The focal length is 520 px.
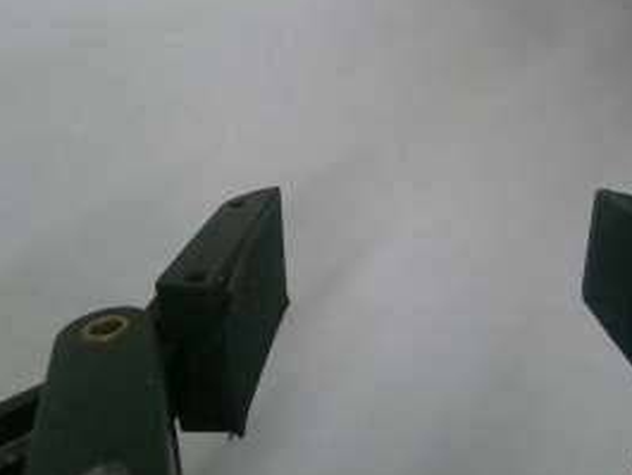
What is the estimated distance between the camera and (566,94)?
232 millimetres

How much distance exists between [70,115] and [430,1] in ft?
0.521

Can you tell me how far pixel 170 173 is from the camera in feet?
0.538

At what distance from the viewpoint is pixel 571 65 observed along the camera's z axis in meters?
0.241

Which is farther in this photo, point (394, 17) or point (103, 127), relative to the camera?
point (394, 17)

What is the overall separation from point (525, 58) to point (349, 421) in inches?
7.29

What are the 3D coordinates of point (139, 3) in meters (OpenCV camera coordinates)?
(-0.061, -0.081, 0.186)

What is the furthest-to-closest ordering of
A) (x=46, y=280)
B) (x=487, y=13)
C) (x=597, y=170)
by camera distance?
(x=487, y=13)
(x=597, y=170)
(x=46, y=280)

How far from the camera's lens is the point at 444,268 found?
0.580 feet

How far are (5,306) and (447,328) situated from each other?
0.405ft

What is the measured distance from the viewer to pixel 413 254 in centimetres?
17.6

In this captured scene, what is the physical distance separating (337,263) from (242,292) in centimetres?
9.1

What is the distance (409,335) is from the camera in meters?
0.164

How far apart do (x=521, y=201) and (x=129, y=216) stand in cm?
14.1

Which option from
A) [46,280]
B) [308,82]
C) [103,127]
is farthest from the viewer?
[308,82]

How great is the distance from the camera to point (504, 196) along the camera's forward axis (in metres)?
0.196

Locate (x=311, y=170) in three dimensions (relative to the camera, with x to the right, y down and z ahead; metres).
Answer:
(-0.001, -0.023, 0.178)

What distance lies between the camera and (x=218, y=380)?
7.4 cm

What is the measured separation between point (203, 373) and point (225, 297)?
11 millimetres

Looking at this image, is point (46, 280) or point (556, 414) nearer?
point (46, 280)

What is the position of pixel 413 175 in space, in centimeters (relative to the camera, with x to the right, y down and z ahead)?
(3.6, -2.3, 18.9)

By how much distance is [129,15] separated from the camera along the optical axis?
0.183m

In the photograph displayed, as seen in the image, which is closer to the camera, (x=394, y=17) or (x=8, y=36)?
(x=8, y=36)
